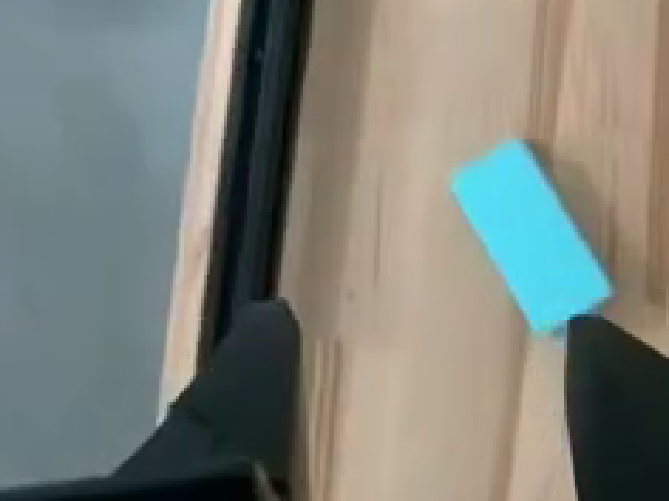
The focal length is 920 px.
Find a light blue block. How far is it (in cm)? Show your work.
Position in the image: (503, 185)
Endpoints: (494, 259), (566, 215)
Size in pixels = √((566 − 494)² + (259 − 215)²) = 84 px
Actual size ≈ 2.8 cm
Depth = focal length × actual size ÷ size in pixels = 920 × 2.8 ÷ 84 = 30.7 cm
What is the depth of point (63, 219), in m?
1.437
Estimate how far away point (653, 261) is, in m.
0.303
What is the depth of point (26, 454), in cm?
144.1
